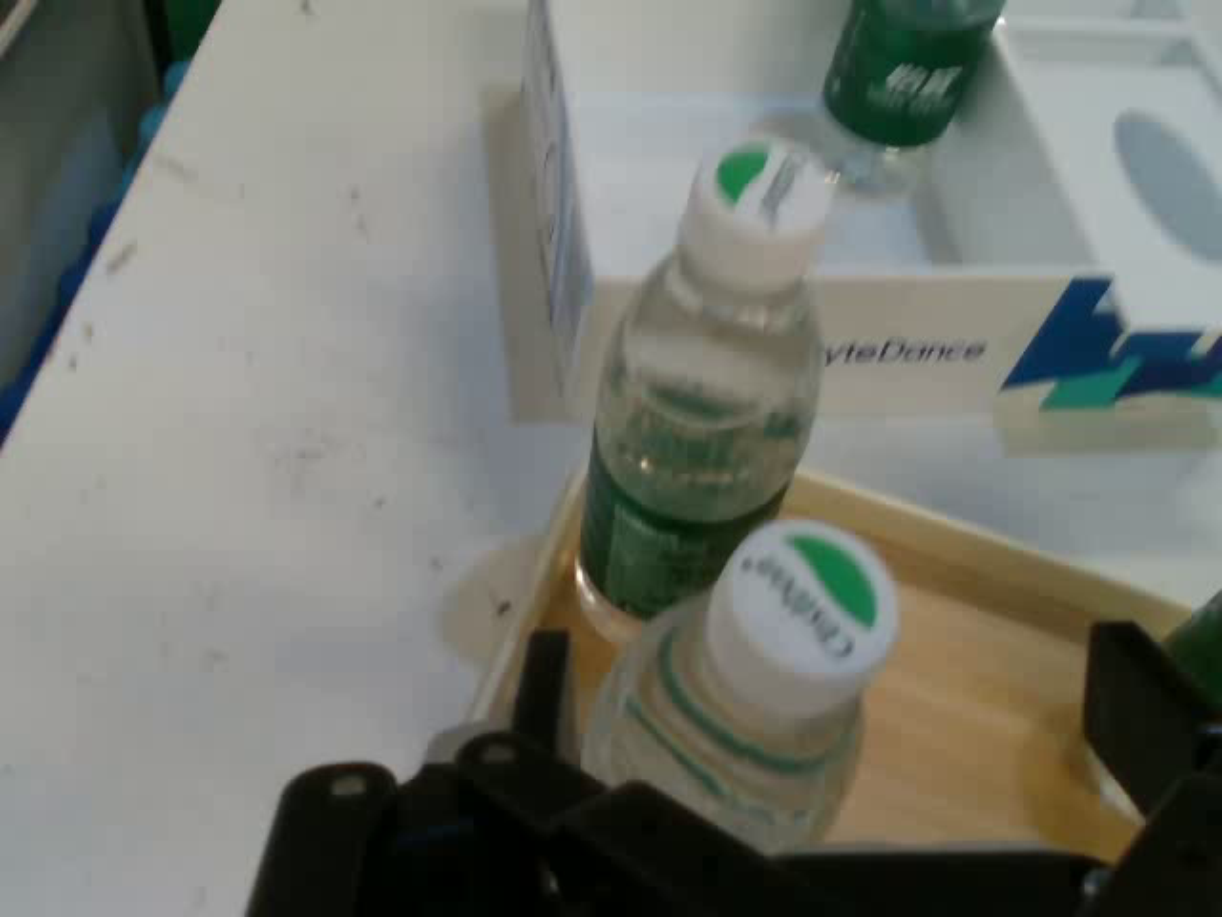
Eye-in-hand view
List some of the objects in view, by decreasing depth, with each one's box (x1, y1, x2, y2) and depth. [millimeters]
- clear plastic water bottle: [813, 0, 1004, 193]; 485 mm
- white cardboard box: [523, 0, 1222, 416]; 423 mm
- wooden tray: [474, 476, 1188, 860]; 397 mm
- clear plastic water bottle: [577, 139, 832, 642]; 281 mm
- clear plastic water bottle: [582, 522, 897, 852]; 209 mm

